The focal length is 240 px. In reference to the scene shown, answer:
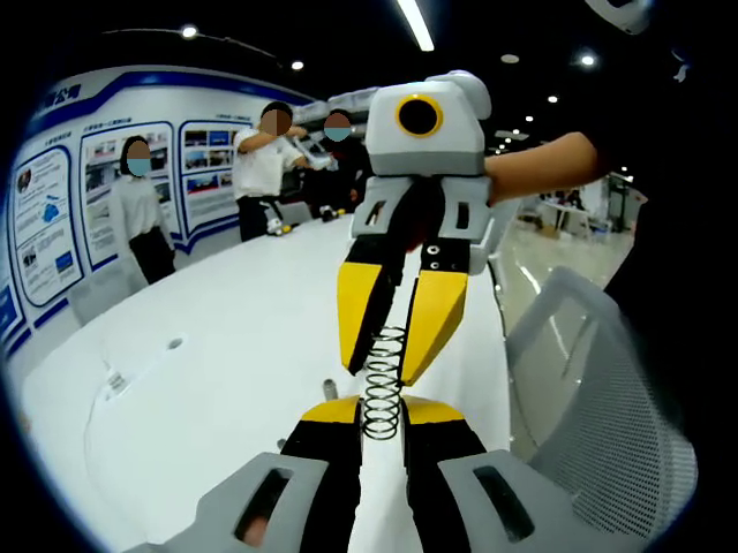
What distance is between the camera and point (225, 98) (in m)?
1.603

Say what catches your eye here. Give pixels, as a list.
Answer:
- small wire spring (383, 386)

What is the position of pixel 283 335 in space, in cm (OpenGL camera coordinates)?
(-16.9, -9.8, -41.7)

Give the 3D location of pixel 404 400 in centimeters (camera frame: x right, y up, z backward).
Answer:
(1.2, -5.1, -9.6)

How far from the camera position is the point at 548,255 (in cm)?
292.3

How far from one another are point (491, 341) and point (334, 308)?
1.042 feet

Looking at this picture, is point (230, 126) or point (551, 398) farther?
point (230, 126)

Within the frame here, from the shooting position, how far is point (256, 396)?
0.282 m

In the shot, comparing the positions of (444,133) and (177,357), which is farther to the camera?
(177,357)

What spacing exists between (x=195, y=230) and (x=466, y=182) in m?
2.432

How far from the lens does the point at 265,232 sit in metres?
1.439

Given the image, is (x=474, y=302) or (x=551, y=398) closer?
(x=551, y=398)

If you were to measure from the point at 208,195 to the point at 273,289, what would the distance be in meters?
2.004

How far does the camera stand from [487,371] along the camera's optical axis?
0.316m

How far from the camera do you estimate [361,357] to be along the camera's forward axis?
95mm

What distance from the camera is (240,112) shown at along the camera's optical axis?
6.071 feet

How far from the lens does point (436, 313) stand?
0.295 feet

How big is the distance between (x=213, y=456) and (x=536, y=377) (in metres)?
0.442
